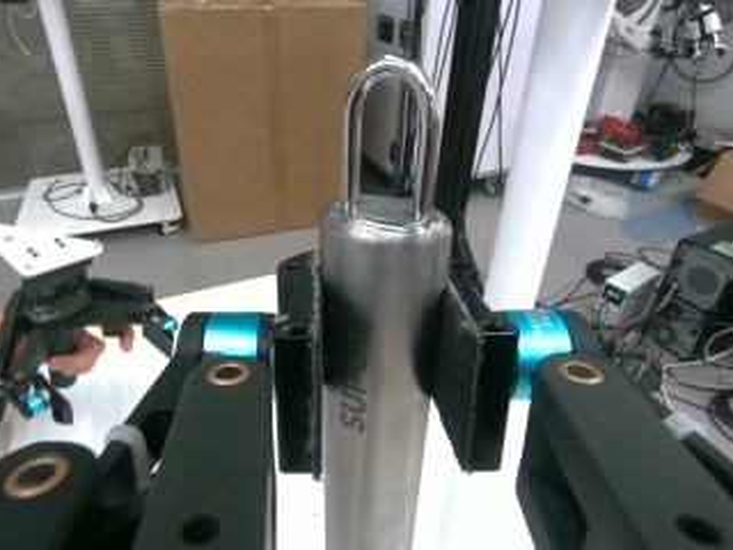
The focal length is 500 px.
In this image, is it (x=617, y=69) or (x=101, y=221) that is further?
(x=617, y=69)

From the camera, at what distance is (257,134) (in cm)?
188.3

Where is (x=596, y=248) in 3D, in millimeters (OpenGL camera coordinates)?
(965, 112, -2198)

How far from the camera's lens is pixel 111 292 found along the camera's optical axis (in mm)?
416

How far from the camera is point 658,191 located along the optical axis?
2.708 meters

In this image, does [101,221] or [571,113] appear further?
[101,221]

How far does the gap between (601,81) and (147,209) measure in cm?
244.2

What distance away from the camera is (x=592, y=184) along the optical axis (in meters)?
2.677

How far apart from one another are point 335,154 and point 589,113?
1.672 metres

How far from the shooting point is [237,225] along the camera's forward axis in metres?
2.054

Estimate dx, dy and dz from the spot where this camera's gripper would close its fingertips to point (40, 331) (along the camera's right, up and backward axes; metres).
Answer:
(-0.258, -0.038, -0.260)

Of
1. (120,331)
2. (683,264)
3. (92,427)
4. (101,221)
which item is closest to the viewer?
(120,331)

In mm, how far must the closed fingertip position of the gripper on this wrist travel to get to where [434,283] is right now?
25

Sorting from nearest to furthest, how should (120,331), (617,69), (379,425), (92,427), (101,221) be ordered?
(379,425) → (120,331) → (92,427) → (101,221) → (617,69)

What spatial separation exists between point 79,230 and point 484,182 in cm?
188.3

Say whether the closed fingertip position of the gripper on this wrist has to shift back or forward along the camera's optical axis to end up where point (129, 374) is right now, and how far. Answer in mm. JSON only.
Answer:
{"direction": "forward", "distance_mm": 446}

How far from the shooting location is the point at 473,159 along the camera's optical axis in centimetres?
153.6

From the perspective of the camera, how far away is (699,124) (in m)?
3.093

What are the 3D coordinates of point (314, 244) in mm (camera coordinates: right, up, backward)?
(-217, 128, -2054)

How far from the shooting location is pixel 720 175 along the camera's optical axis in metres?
2.338

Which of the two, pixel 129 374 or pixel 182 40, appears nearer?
pixel 129 374

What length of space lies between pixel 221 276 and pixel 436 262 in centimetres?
182.8

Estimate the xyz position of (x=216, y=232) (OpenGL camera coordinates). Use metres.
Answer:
(-0.631, 0.178, -2.042)

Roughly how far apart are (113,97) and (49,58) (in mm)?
294

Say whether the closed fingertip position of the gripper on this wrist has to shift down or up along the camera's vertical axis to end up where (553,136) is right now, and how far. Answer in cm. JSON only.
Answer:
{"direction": "up", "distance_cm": 4.9}

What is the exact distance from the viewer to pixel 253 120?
72.84 inches

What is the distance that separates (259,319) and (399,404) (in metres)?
0.033
